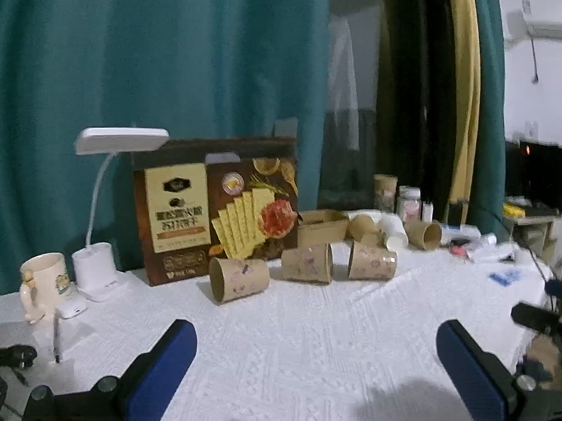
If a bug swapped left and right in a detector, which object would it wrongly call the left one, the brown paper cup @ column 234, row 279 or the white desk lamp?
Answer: the brown paper cup
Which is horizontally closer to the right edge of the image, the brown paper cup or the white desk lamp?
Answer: the brown paper cup
